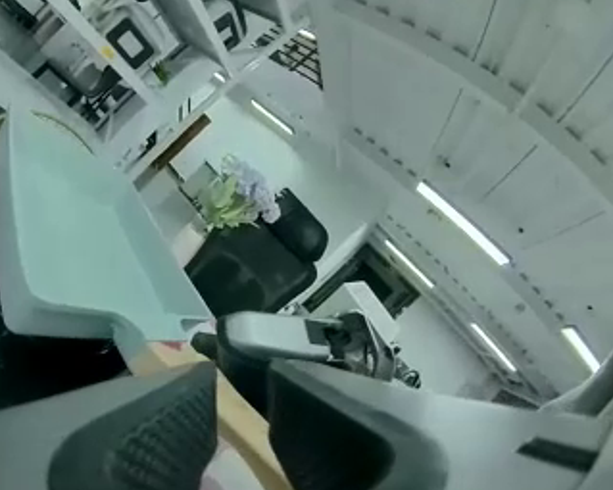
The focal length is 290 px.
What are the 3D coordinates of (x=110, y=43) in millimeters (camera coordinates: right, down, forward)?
(-792, -862, 879)

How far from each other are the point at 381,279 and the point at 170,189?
402.0 centimetres

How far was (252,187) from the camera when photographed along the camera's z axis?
0.491 metres

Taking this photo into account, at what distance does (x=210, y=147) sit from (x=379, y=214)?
3113mm

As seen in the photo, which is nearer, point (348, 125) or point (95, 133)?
point (95, 133)

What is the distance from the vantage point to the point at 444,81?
2.134 meters

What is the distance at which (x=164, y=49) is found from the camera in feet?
3.601

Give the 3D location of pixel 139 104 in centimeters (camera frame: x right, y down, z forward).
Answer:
(-98.2, -85.4, 144.2)

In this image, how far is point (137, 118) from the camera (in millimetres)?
1443

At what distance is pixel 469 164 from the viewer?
269.3cm

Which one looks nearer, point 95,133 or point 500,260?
point 95,133

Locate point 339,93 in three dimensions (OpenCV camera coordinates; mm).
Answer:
(440, -1793, 3254)

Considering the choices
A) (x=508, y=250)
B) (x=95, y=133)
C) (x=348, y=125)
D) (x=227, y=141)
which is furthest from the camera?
(x=227, y=141)

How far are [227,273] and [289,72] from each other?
429.5cm

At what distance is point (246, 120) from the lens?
4.806 metres

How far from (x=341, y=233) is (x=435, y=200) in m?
1.991

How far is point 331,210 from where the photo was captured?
475.9 cm

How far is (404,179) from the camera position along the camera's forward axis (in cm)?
373.6

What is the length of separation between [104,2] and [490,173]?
6430 mm

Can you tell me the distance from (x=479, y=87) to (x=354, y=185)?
3087 mm

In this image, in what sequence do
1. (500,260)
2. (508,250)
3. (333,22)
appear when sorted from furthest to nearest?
(508,250) → (500,260) → (333,22)

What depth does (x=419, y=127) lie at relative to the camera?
2.864 metres
